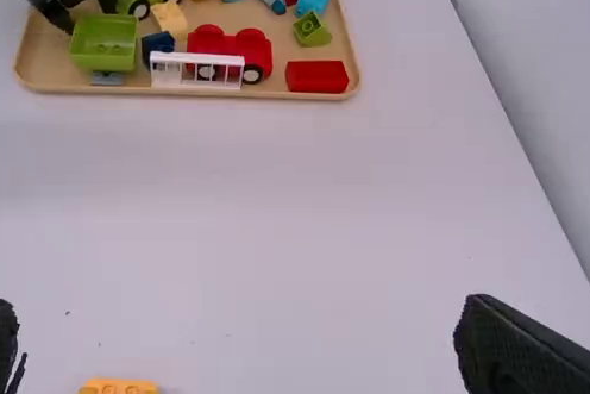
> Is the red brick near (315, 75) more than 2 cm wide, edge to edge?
Yes.
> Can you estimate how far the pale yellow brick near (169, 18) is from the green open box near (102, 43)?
~8.6 cm
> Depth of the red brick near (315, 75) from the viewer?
51.1 cm, roughly.
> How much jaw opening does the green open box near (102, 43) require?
About 6.7 cm, judging by the image.
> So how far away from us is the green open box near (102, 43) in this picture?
Looks like 49.7 cm.
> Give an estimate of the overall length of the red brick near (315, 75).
About 6.8 cm, I think.
